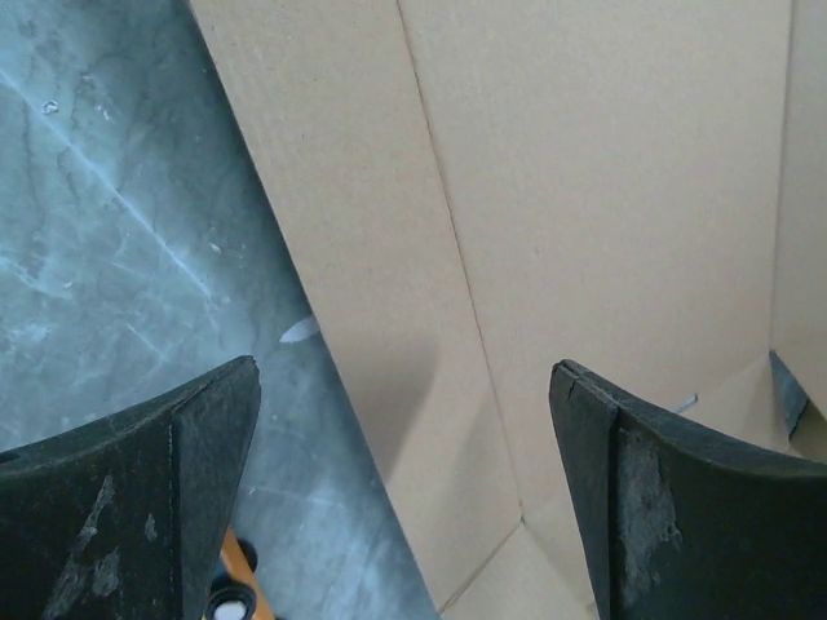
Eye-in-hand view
distance from camera to the cardboard seen at 512,187: 19.8 centimeters
L/R of the cardboard seen at 512,187 w.r.t. gripper: Right
